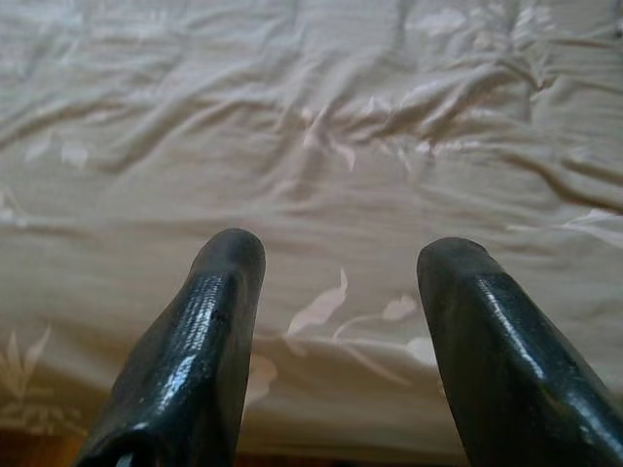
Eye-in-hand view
### which one closer to camera, point (x=427, y=75) or point (x=220, y=163)?
point (x=220, y=163)

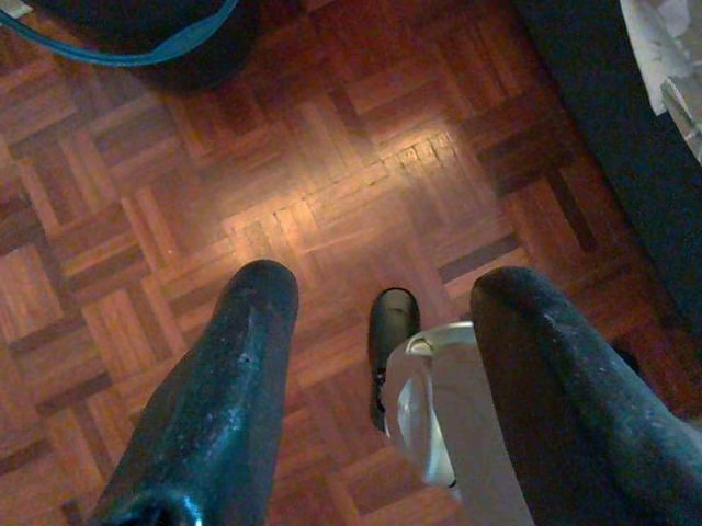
### which one closer to camera, point (x=677, y=353) or point (x=509, y=347)?
point (x=509, y=347)

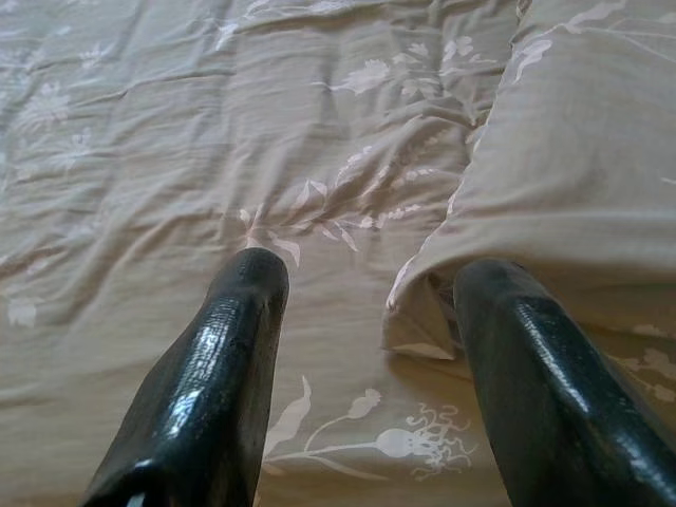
### which one closer to camera, point (x=72, y=31) or point (x=623, y=104)?
point (x=623, y=104)

